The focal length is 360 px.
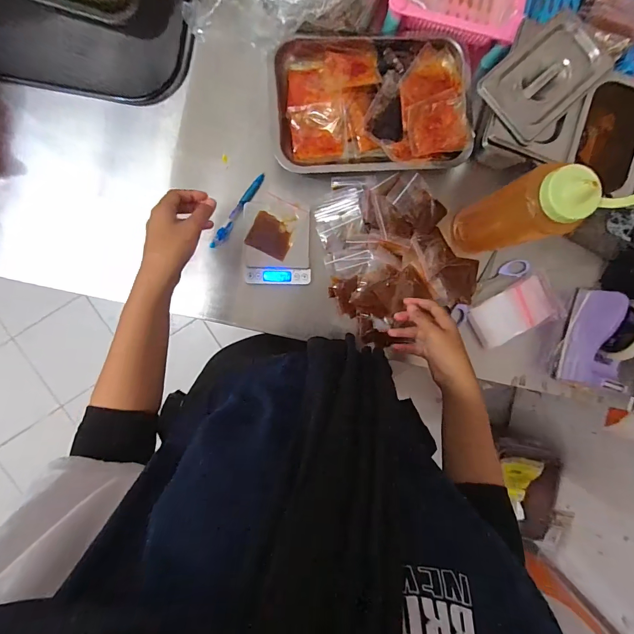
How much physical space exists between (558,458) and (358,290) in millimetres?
977

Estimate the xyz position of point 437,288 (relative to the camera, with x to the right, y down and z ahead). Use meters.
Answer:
(0.192, -0.046, 0.566)

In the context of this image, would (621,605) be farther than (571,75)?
Yes

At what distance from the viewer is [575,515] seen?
998mm

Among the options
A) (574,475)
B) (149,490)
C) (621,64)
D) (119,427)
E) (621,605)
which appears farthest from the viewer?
(574,475)

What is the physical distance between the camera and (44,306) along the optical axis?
135.9 centimetres

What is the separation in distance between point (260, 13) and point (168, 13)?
0.176 meters

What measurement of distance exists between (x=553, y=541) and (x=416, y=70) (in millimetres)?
1265

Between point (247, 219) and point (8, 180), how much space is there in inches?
13.86

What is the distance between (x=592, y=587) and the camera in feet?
3.016

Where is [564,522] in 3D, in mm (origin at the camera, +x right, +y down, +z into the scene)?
(715, 593, 1026)

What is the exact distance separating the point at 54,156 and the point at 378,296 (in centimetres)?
51.1

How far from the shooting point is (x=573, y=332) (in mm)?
579

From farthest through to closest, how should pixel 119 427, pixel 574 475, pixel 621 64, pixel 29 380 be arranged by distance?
pixel 29 380 → pixel 574 475 → pixel 621 64 → pixel 119 427

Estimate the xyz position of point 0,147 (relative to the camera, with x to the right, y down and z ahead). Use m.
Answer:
(-0.482, -0.260, 0.555)

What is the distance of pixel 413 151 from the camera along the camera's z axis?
538 mm

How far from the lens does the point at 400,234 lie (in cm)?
57.2

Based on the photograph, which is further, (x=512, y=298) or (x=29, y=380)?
(x=29, y=380)

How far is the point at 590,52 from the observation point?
0.451 metres

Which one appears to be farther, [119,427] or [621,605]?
[621,605]

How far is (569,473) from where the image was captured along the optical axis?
104.4 cm

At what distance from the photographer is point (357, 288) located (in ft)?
1.793

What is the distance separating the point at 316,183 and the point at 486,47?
336 millimetres
